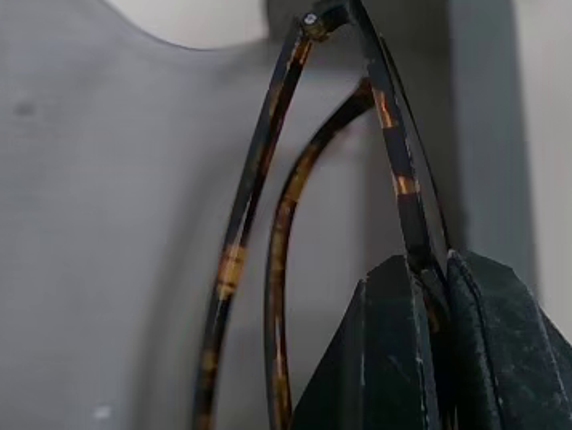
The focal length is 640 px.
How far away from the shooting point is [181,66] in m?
0.159

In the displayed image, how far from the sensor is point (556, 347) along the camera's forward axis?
0.066 metres

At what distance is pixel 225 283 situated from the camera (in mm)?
123

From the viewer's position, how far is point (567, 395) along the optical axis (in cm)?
6.1

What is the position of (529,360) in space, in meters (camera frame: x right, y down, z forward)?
(0.026, 0.015, 0.064)

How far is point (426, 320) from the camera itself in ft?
0.244

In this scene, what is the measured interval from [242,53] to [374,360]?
0.350 ft

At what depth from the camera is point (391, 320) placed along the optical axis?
0.237ft

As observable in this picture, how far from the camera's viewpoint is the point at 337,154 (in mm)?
132

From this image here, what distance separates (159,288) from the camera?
0.144 m

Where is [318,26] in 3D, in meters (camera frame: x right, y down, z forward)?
(0.007, -0.038, 0.127)

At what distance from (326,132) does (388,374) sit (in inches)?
2.93

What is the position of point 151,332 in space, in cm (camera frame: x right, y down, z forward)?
(-2.9, 2.6, 14.1)

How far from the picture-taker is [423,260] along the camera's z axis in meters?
0.089

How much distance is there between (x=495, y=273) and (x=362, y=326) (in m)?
0.019
